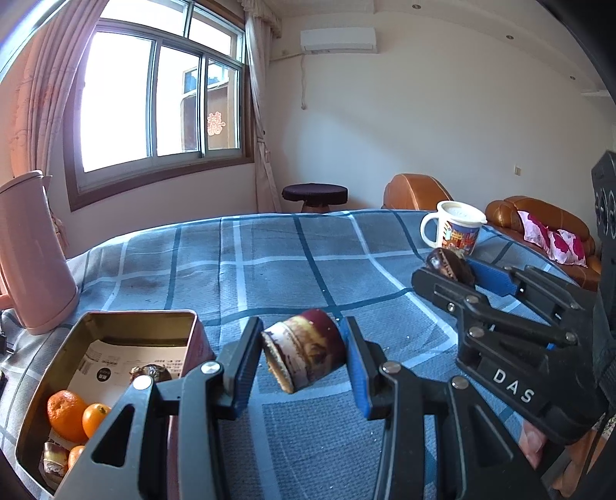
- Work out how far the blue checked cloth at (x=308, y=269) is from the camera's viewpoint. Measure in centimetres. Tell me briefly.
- Maybe 34.0 centimetres.
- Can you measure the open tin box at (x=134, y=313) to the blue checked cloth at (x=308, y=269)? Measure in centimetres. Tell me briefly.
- Estimated: 23.6 centimetres.
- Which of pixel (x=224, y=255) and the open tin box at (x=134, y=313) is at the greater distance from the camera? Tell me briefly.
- It would be pixel (x=224, y=255).
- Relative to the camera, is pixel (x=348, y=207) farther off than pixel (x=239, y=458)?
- yes
